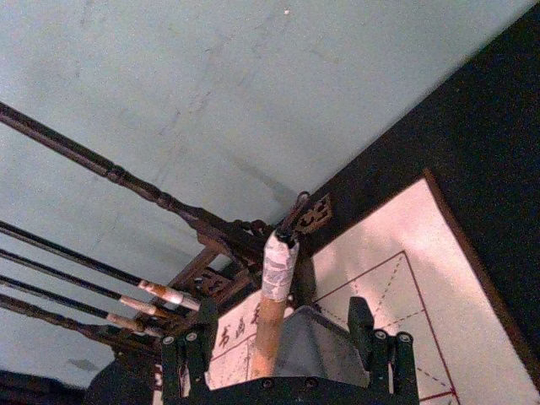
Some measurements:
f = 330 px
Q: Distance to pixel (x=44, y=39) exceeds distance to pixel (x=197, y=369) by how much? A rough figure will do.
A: 0.17 m
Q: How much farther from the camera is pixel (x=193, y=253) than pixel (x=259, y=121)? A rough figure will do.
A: 0.16 m
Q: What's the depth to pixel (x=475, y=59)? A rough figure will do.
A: 0.30 m
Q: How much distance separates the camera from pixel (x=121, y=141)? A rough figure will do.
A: 0.37 m
